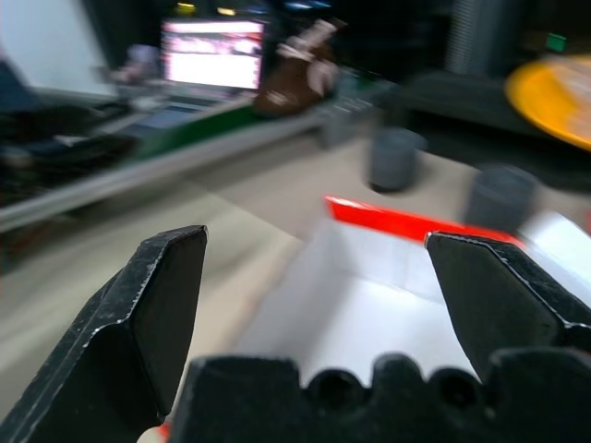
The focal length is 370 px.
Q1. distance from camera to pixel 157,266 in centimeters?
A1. 7.0 centimeters.

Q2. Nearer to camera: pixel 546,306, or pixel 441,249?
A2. Pixel 546,306.

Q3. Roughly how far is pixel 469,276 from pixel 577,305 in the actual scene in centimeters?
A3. 2.3 centimeters.

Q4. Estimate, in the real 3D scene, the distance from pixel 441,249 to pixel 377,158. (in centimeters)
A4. 34.6 centimeters.

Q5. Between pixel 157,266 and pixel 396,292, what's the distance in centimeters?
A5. 27.7 centimeters.

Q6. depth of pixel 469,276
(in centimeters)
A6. 8.3 centimeters.

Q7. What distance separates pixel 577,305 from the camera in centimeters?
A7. 6.1 centimeters.

